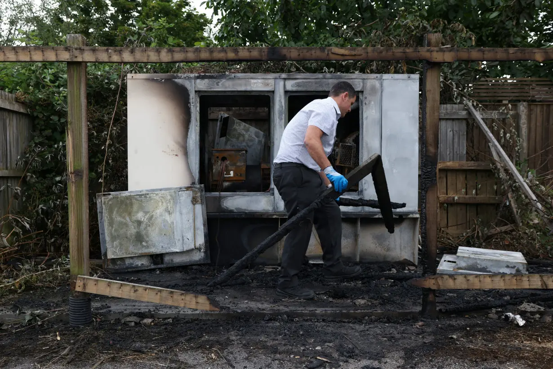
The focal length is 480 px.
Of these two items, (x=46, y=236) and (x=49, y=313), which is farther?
(x=46, y=236)

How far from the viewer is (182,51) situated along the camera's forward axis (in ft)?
11.2

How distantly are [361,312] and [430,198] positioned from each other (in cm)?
102

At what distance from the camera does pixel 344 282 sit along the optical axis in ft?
15.8

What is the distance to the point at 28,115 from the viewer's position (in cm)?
613

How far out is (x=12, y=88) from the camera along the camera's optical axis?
6203mm

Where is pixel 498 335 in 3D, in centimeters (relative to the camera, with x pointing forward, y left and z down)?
(325, -150, 102)

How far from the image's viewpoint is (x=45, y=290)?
4574 mm

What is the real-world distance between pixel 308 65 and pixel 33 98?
374 cm

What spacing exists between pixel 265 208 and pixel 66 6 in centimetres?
1494

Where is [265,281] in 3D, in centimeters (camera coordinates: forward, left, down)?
(490, 12, 99)

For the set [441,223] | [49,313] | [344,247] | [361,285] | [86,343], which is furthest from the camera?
[441,223]

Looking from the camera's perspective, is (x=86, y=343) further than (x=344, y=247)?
No

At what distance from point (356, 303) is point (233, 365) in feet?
5.12

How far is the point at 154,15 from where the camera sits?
17.6 metres

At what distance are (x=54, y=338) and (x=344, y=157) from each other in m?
3.87

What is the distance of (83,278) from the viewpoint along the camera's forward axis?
3.39 meters

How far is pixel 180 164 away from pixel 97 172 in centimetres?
142

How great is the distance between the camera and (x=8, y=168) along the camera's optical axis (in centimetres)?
568

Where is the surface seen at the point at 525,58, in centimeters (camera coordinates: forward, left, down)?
(352, -182, -92)

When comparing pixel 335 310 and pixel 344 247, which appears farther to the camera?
pixel 344 247

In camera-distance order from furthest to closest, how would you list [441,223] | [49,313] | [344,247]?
1. [441,223]
2. [344,247]
3. [49,313]

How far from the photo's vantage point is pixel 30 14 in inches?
698
